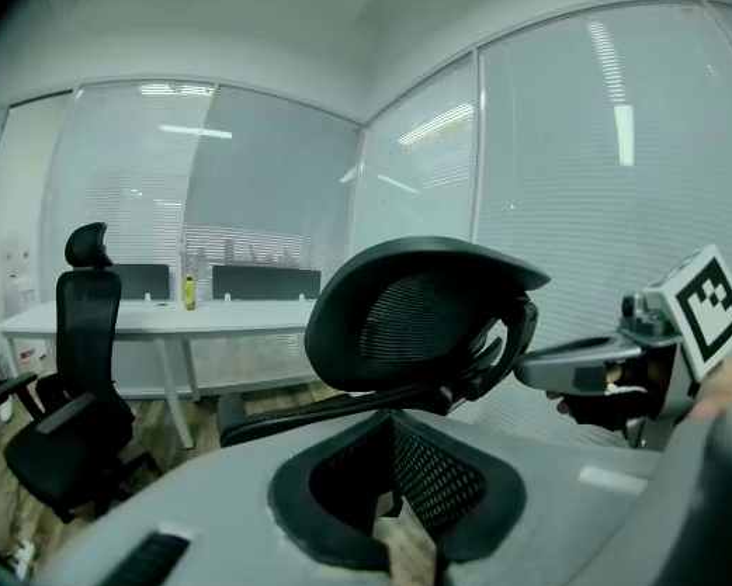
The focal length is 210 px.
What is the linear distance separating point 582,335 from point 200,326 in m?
1.620

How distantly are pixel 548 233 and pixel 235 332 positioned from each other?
4.792 ft

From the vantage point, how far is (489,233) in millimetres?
798

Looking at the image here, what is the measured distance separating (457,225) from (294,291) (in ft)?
4.295

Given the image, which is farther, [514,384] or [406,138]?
[406,138]

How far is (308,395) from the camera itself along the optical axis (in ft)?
5.640

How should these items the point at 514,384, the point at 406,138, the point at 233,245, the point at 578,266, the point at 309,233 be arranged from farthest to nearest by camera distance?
the point at 309,233 > the point at 233,245 > the point at 406,138 > the point at 514,384 > the point at 578,266

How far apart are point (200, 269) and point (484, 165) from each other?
6.118ft

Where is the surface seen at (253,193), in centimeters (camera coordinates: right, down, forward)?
(-85.9, -76.0, 147.6)

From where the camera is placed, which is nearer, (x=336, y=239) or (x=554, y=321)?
(x=554, y=321)

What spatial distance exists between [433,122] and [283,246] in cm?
136.6

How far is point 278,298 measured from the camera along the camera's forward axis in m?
1.654

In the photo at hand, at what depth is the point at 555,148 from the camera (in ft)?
1.770

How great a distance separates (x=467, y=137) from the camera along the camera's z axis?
0.876m

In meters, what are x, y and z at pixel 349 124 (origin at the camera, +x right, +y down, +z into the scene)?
(-0.190, -1.581, 1.730)

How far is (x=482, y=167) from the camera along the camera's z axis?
819mm

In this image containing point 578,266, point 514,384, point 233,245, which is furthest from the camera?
point 233,245

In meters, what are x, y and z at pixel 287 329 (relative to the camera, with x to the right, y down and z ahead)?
(-0.442, 0.199, 1.151)

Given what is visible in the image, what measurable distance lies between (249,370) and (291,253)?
1063mm

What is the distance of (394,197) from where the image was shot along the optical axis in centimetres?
135.5

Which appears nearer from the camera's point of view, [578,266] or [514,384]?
[578,266]

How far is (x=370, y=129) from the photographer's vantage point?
1.701 metres

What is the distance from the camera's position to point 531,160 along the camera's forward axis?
62.9 cm
